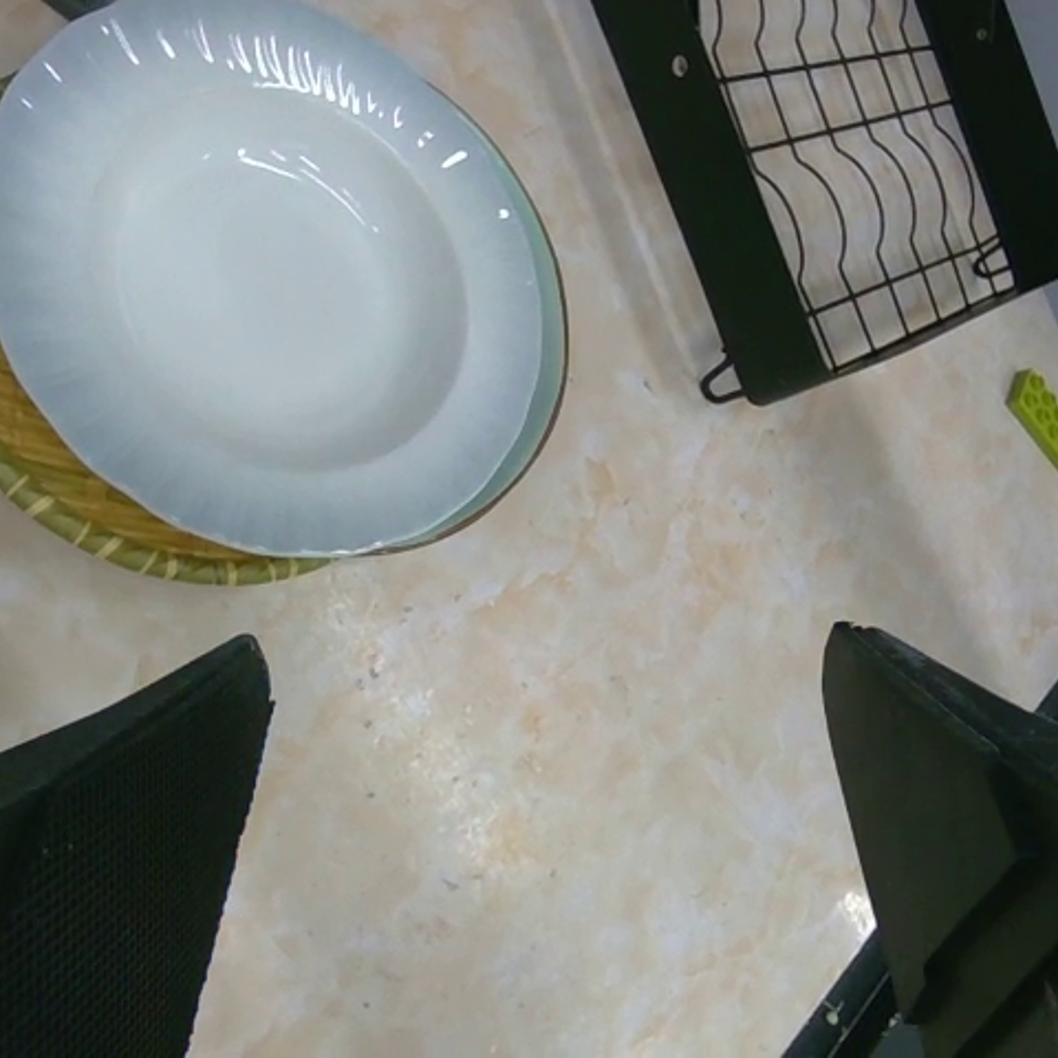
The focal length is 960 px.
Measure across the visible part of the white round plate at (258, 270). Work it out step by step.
Actual size ≈ 18.0 cm
Edges: (4, 97), (511, 449)
Apparent size = √((511 − 4)² + (449 − 97)²) = 617 px
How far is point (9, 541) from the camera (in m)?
0.302
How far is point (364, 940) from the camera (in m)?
0.347
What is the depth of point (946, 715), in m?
0.105
